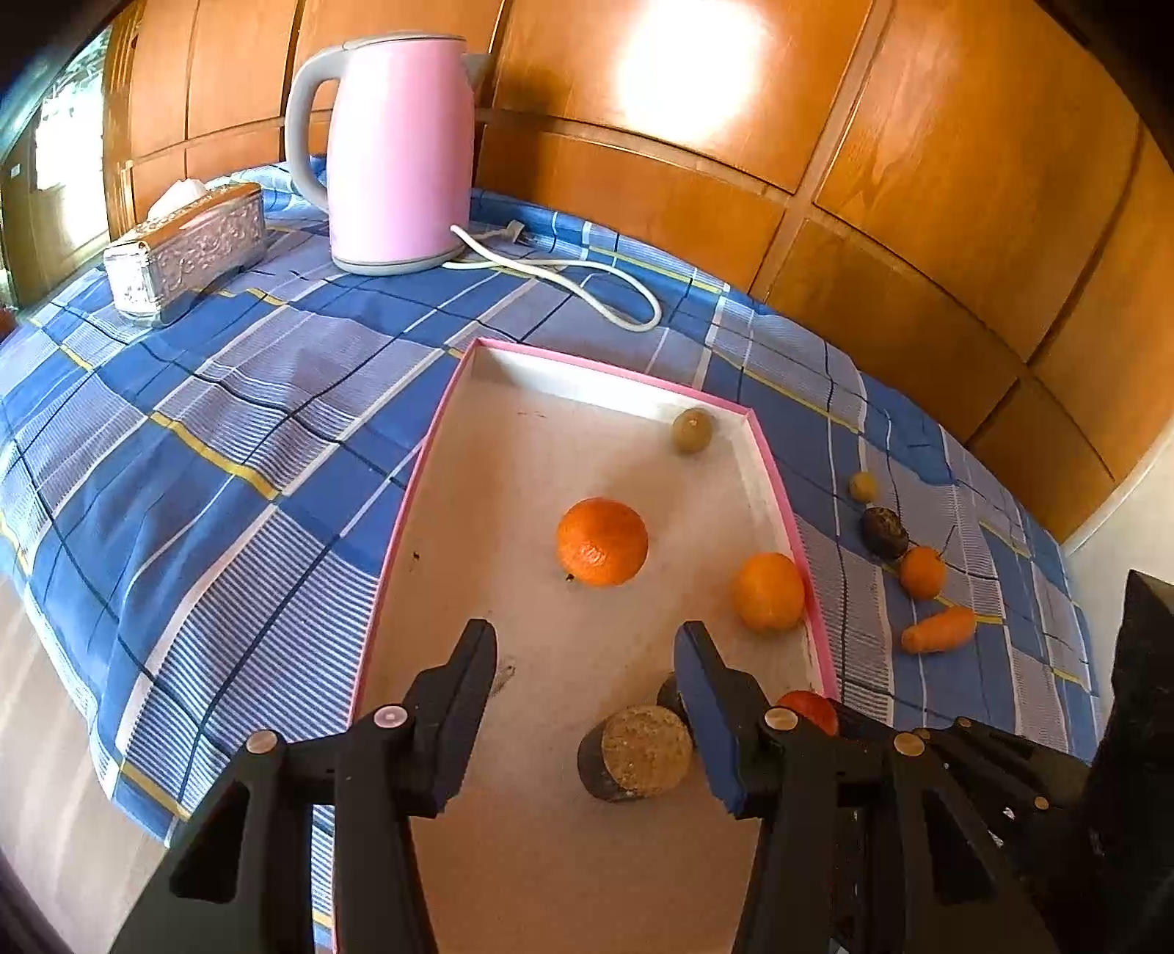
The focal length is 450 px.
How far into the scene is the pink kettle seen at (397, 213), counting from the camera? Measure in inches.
approx. 12.1 inches
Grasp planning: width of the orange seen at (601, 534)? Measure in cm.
approx. 3.8 centimetres
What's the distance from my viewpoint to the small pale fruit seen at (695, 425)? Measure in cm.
approx. 26.6 centimetres
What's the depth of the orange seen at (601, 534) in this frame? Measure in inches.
approx. 7.1 inches
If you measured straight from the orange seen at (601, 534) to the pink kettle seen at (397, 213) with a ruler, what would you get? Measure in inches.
approx. 13.6 inches
